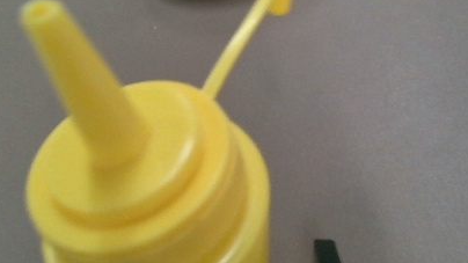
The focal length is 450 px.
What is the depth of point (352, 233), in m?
0.21
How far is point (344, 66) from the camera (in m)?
0.26
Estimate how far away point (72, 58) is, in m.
0.06
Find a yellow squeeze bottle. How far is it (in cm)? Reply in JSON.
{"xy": [148, 187], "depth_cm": 7.1}
